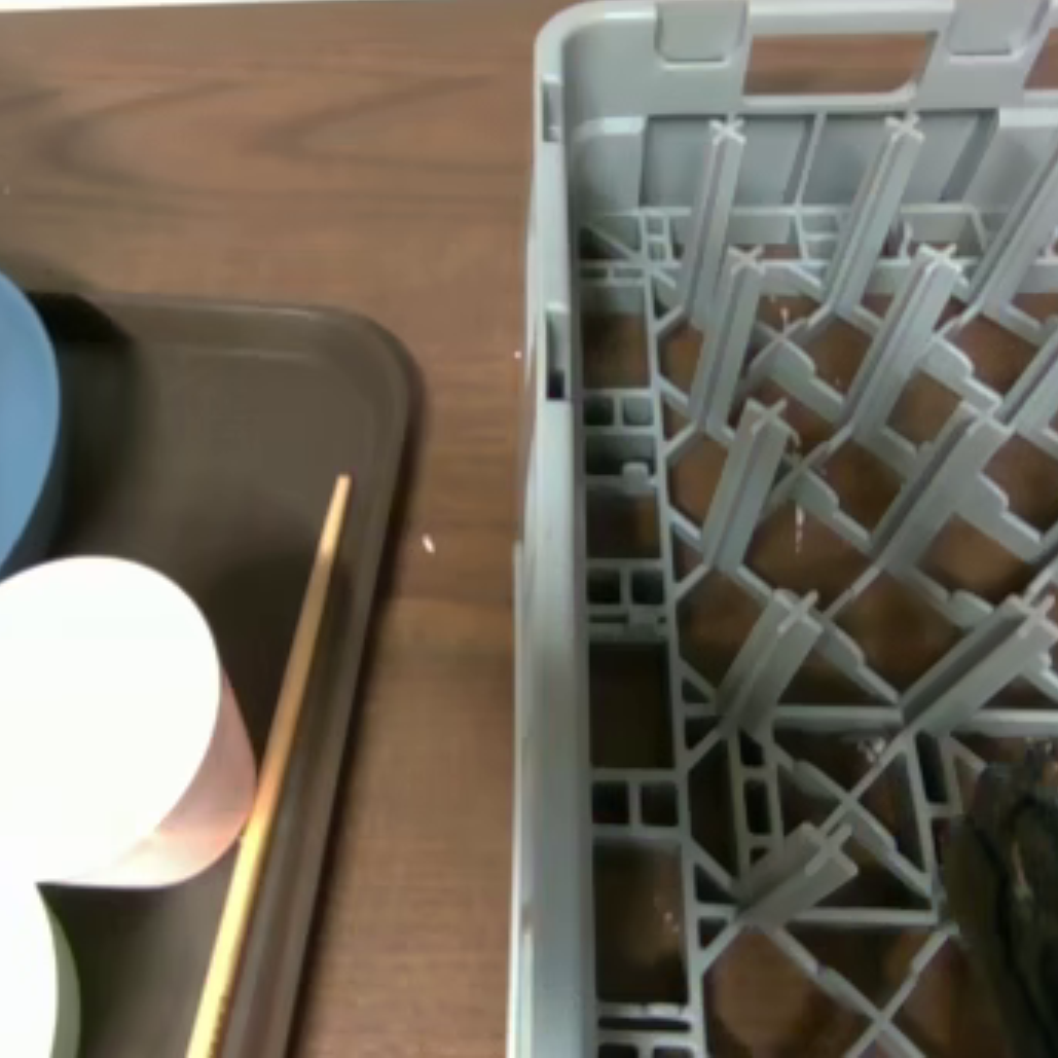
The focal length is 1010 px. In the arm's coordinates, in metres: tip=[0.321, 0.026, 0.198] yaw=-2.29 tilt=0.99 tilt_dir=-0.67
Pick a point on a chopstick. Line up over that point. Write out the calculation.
Chopstick: pixel (226, 945)
Going straight down, the gripper lands at: (511, 1030)
Error right in the picture ≈ -0.078 m
Error up in the picture ≈ 0.021 m
Picture right, in the arm's axes = (cos(yaw), sin(yaw)) = (cos(-2.29), sin(-2.29)) = (-0.659, -0.752)
Picture up, in the arm's axes = (-sin(yaw), cos(yaw)) = (0.752, -0.659)
Move = error right × picture right + error up × picture up = -0.078 × (-0.659, -0.752) + 0.021 × (0.752, -0.659) = (0.067, 0.045) m
New position = tip + move = (0.321, 0.026) + (0.067, 0.045) = (0.388, 0.071) m
Length of the move = √(0.067² + 0.045²) = 0.081 m
Already lined up (within 0.02 m)? 0.081 ≥ 0.02, so no
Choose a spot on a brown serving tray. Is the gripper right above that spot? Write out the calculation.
Brown serving tray: pixel (232, 399)
Going straight down, the gripper lands at: (511, 1030)
Error right in the picture ≈ -0.099 m
Error up in the picture ≈ 0.211 m
Picture right, in the arm's axes = (cos(yaw), sin(yaw)) = (cos(-2.29), sin(-2.29)) = (-0.659, -0.752)
Picture up, in the arm's axes = (-sin(yaw), cos(yaw)) = (0.752, -0.659)
Move = error right × picture right + error up × picture up = -0.099 × (-0.659, -0.752) + 0.211 × (0.752, -0.659) = (0.224, -0.065) m
New position = tip + move = (0.321, 0.026) + (0.224, -0.065) = (0.545, -0.039) m
Length of the move = √(0.224² + (-0.065)²) = 0.233 m
Lined up (within 0.02 m)? 0.233 ≥ 0.02, so no
